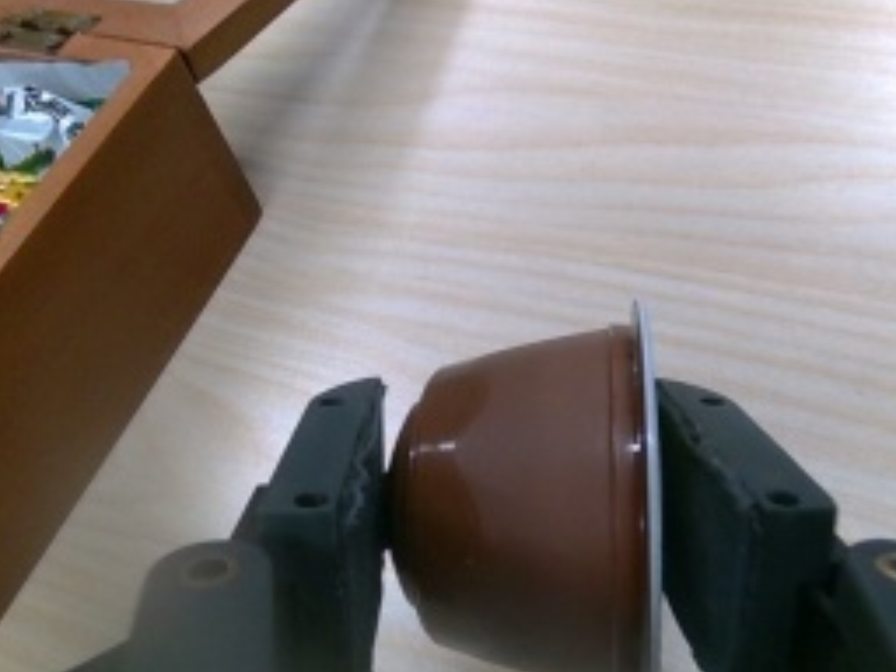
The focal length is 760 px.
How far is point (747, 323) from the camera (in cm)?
16.6
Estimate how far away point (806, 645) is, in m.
0.074
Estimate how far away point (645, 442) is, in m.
0.083
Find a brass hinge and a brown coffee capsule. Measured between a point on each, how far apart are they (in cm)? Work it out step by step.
Brass hinge: pixel (36, 33), depth ≈ 17.6 cm
Brown coffee capsule: pixel (526, 449), depth ≈ 8.8 cm
Difference across the image ≈ 13.9 cm
Depth difference = 17.6 - 8.8 = 8.8 cm
Total distance = √(difference across the image² + depth difference²) = √(13.9² + 8.8²) = 16.5 cm
